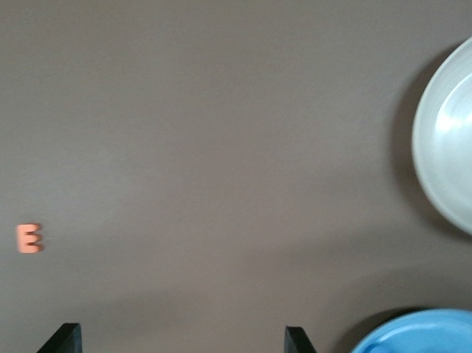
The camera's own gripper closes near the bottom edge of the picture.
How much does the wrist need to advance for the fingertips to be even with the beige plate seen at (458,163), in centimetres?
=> 16.9
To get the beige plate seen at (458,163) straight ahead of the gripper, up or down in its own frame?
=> up
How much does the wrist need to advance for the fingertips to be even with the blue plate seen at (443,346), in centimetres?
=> 17.0
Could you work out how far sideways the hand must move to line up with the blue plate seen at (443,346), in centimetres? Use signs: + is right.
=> 24.6
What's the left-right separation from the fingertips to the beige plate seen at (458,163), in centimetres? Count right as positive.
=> 24.9
